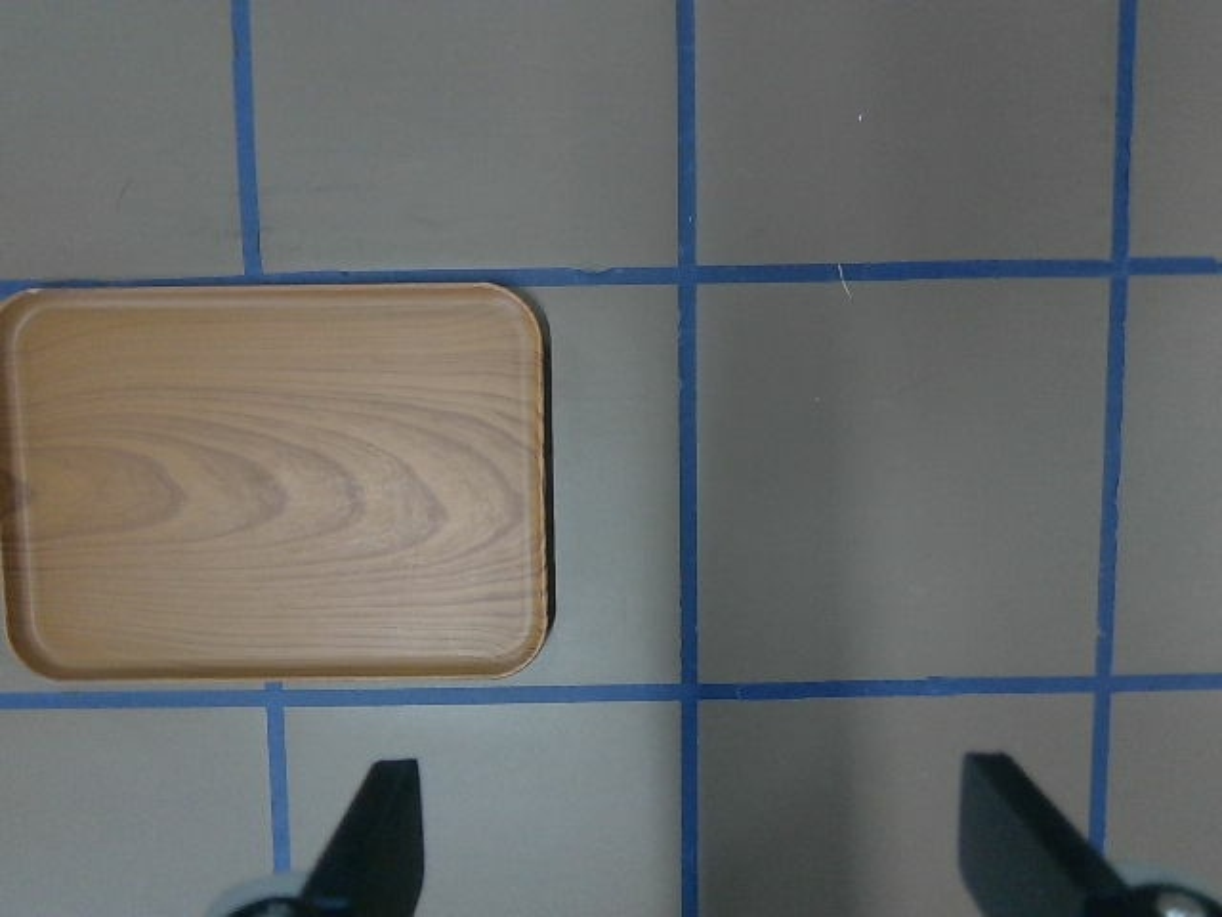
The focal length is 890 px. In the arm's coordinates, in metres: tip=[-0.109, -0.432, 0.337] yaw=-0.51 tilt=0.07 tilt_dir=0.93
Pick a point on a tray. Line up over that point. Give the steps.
Tray: pixel (264, 482)
Spot straight below the gripper: (637, 534)
Error right in the image ≈ -0.213 m
Error up in the image ≈ 0.034 m
Image right, in the arm's axes = (cos(yaw), sin(yaw)) = (cos(-0.51), sin(-0.51)) = (0.873, -0.488)
Image up, in the arm's axes = (-sin(yaw), cos(yaw)) = (0.488, 0.873)
Move = error right · image right + error up · image up = -0.213 · (0.873, -0.488) + 0.034 · (0.488, 0.873) = (-0.169, 0.134) m
New position = tip + move = (-0.109, -0.432) + (-0.169, 0.134) = (-0.278, -0.298) m
Distance to move = √((-0.169)² + 0.134²) = 0.216 m
Lined up before the move (within 0.02 m)? 0.216 ≥ 0.02, so no
